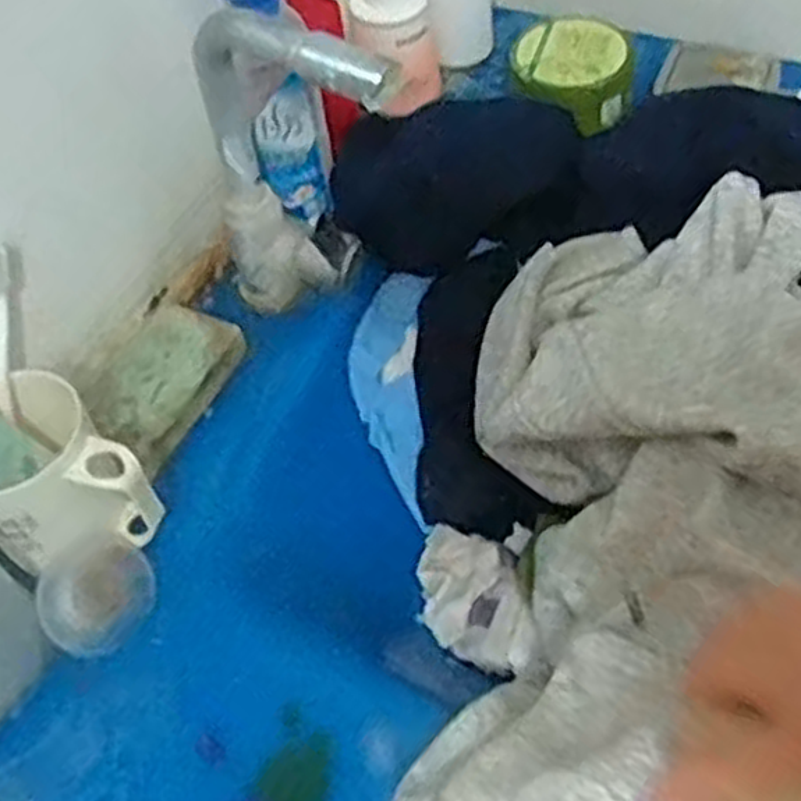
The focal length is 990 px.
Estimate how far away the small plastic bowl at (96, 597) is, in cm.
58.1
